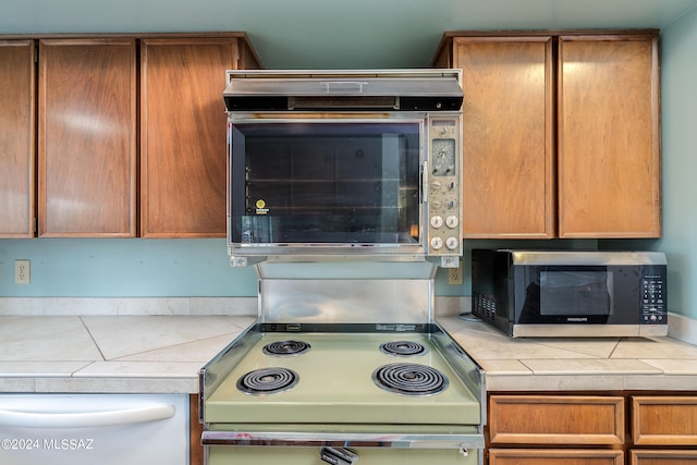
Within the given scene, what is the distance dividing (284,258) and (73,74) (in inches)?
43.9

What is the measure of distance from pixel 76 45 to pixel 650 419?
2377 millimetres

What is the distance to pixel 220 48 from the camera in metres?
1.34

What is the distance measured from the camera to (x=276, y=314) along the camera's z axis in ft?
4.99

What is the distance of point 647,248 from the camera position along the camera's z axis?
1384 millimetres

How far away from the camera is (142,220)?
133cm

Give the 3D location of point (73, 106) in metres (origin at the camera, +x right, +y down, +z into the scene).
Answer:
(-1.10, -0.50, 1.33)

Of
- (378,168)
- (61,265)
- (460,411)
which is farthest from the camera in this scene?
(61,265)

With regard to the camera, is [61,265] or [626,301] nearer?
[626,301]

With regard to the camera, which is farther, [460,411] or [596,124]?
[596,124]

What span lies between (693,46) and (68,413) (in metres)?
2.37

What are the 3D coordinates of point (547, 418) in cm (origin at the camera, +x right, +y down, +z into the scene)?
(57, 54, 97)

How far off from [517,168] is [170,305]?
5.48 ft

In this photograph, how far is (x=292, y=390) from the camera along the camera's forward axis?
99 cm

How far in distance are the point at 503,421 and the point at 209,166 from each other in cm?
134

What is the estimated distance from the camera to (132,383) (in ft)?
3.11

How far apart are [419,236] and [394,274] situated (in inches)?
15.1

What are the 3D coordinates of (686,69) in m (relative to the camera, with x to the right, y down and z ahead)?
(1.24, -0.60, 1.23)

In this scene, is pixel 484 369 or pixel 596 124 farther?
pixel 596 124

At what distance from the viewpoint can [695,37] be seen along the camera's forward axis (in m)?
1.21

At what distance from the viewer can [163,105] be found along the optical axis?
1.33m

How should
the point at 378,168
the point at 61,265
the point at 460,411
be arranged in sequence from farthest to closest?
1. the point at 61,265
2. the point at 378,168
3. the point at 460,411

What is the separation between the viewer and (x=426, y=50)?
150cm
